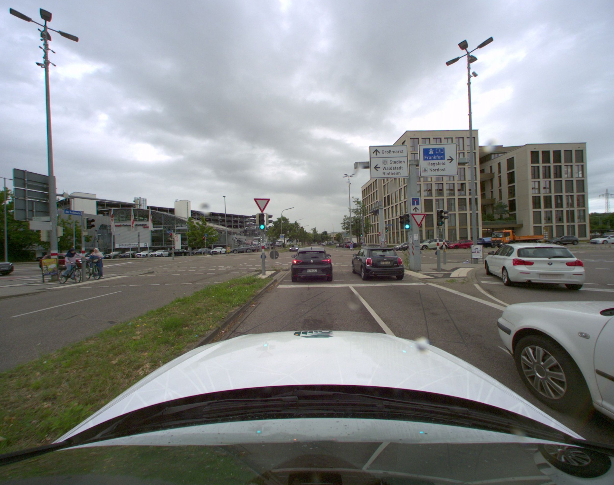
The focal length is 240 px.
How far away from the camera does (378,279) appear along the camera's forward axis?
32.8 feet

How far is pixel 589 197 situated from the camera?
54879 millimetres

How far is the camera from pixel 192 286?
9.34m

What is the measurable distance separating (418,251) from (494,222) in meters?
43.4

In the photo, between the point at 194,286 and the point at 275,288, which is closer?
the point at 275,288

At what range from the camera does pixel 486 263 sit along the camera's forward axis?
10.5 m

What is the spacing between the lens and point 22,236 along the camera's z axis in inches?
1531

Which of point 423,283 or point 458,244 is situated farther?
point 458,244

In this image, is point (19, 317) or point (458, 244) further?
point (458, 244)

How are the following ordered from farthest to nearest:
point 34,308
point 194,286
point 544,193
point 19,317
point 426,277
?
point 544,193 > point 426,277 > point 194,286 > point 34,308 > point 19,317

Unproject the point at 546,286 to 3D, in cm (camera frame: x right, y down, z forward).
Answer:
(777, 141, 759)

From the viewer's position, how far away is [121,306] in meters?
6.33

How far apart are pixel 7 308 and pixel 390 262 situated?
11950 mm

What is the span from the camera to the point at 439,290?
289 inches

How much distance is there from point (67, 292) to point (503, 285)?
1569 centimetres

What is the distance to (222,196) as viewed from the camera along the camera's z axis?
41.5m

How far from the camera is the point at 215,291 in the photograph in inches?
274

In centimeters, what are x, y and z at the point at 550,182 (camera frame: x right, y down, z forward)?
(5772, -1405, 5514)

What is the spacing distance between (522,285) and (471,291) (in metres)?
2.18

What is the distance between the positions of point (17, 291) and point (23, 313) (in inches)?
256

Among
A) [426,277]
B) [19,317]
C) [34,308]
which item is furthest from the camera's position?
[426,277]

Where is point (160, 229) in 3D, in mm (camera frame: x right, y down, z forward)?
(-36490, -3193, 59217)

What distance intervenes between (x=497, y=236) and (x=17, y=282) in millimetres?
51281
